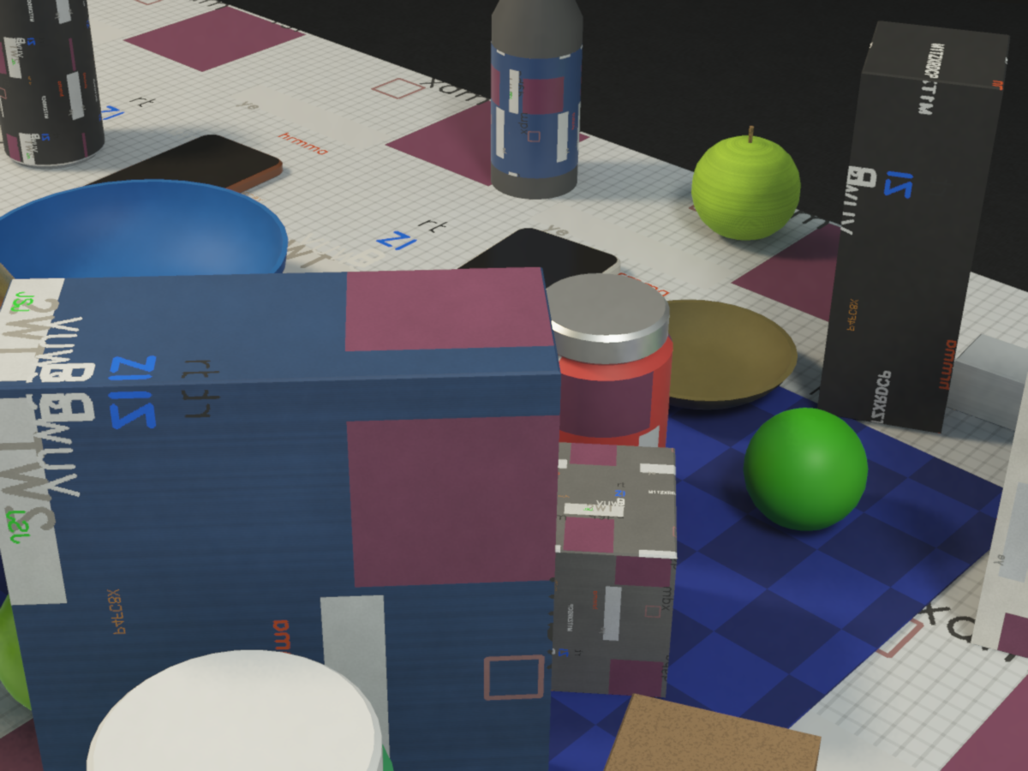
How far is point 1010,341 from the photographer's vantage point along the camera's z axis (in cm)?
93.0

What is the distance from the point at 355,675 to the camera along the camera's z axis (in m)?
0.540

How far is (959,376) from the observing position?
2.817 ft

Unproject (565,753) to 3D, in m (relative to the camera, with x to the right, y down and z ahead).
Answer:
(0.020, 0.145, 0.657)

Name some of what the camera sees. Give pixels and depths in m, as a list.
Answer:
- ball [805, 469]: 0.744 m

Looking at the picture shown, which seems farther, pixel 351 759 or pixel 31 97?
pixel 31 97

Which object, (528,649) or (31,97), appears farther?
(31,97)

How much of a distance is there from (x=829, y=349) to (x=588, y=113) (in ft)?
6.514

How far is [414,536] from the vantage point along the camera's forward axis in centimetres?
51.1

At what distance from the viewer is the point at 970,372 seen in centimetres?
85.4

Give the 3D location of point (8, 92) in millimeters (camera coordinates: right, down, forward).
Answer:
(-325, -189, 1073)

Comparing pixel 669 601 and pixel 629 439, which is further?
pixel 629 439

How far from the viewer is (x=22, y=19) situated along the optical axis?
3.420ft

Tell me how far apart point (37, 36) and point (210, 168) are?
0.439ft

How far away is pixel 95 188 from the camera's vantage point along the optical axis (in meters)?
0.976

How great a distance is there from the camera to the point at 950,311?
0.812m

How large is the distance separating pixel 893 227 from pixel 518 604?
35.4 centimetres

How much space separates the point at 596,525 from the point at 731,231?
0.391 m
